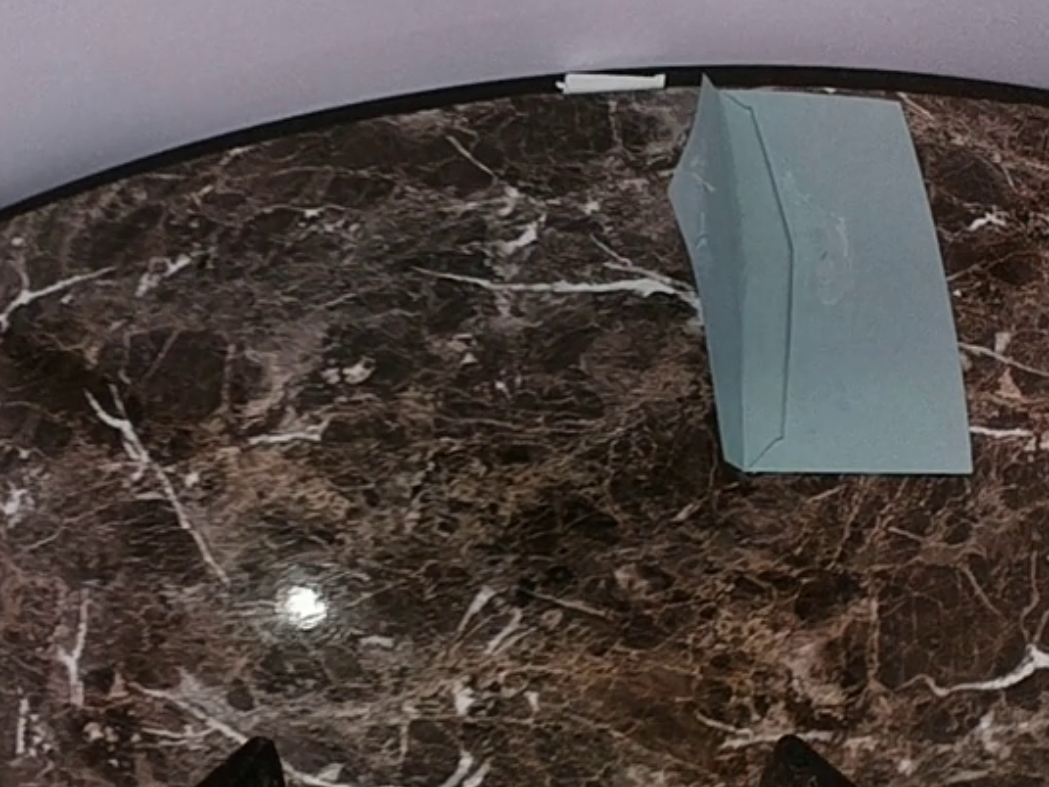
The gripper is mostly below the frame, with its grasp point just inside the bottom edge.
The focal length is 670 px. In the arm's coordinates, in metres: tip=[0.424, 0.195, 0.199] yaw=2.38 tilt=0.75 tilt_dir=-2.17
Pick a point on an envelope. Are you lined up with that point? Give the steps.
Envelope: pixel (797, 192)
Where the gripper would land if it went straight down: (593, 688)
Gap right in the picture ≈ 0.116 m
Gap up in the picture ≈ 0.231 m
Picture right, in the arm's axes = (cos(yaw), sin(yaw)) = (cos(2.38), sin(2.38)) = (-0.724, 0.690)
Picture up, in the arm's axes = (-sin(yaw), cos(yaw)) = (-0.690, -0.724)
Move = gap right × picture right + gap up × picture up = 0.116 × (-0.724, 0.690) + 0.231 × (-0.690, -0.724) = (-0.243, -0.087) m
Goal = tip + move = (0.424, 0.195) + (-0.243, -0.087) = (0.181, 0.108) m
Distance to move = √((-0.243)² + (-0.087)²) = 0.258 m
Lined up (within 0.02 m)? 0.258 ≥ 0.02, so no
